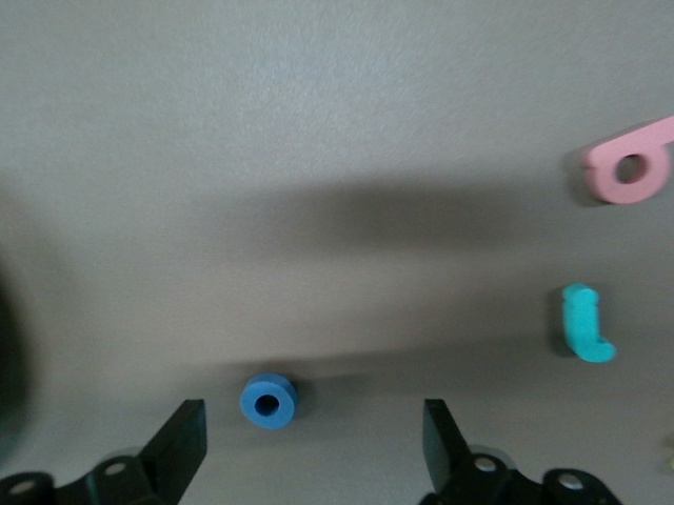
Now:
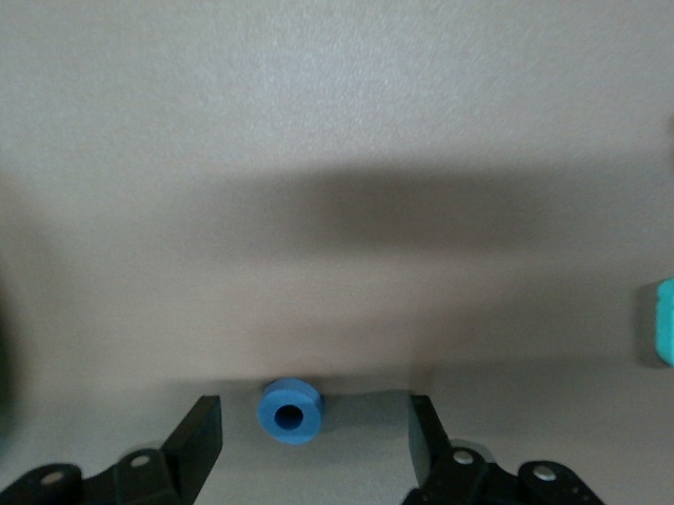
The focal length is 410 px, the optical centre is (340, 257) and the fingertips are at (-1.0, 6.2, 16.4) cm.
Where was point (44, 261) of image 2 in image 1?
[56, 271]
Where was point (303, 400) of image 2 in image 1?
[279, 390]
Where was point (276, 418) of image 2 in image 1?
[256, 406]
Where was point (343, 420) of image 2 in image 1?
[314, 406]
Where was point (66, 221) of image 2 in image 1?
[76, 233]
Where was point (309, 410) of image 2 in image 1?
[284, 399]
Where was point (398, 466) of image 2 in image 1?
[363, 446]
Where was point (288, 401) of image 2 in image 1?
[265, 391]
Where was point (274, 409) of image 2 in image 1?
[254, 399]
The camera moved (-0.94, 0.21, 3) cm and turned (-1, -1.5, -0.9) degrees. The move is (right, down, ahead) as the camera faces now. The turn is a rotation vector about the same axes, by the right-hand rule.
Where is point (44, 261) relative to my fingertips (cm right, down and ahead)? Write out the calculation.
Same point in image 1: (56, 271)
Lens distortion: small
Without the rotation = (56, 271) rotated by (1, 1.5, 0.9) degrees = (72, 259)
Parallax in x = 72 - 44 = 28 px
Pixels from centre = 72 - 340 = -268 px
Depth = (focal length * move right - pixels from centre * move ahead) / parallax = (410 * (-0.94) - (-268) * 3) / 28 = (-385.4 - (-804)) / 28 = 418.6 / 28 = 15.0 cm
Right of the camera: about -11.0 cm
Down from the camera: about 0.2 cm
Offset = (right, down, depth) - fingertips = (-11.0, 0.2, 15.0) - (-1.0, 6.2, 16.4) = (-10.0, -6.0, -1.4) cm
Is that point where the fingertips would close? no
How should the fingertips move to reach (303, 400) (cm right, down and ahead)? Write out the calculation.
Same point in image 1: (279, 390)
Lens distortion: small
Without the rotation = (279, 390) rotated by (1, 1.5, 0.9) degrees = (288, 381)
Parallax in y = 381 - 400 = -19 px
Pixels from centre = 381 - 257 = 124 px
Depth = (focal length * move down - pixels from centre * move ahead) / parallax = (410 * 0.21 - 124 * 3) / (-19) = (86.1 - 372) / (-19) = -285.9 / (-19) = 15.0 cm
Right of the camera = (x - centre x) * depth / focal length = (303 - 340) * 15.0 / 410 = -1.4 cm
Down from the camera = (y - centre y) * depth / focal length = (400 - 257) * 15.0 / 410 = 5.2 cm
Offset = (right, down, depth) - fingertips = (-1.4, 5.2, 15.0) - (-1.0, 6.2, 16.4) = (-0.4, -1.0, -1.4) cm
Is that point where the fingertips would close? maybe
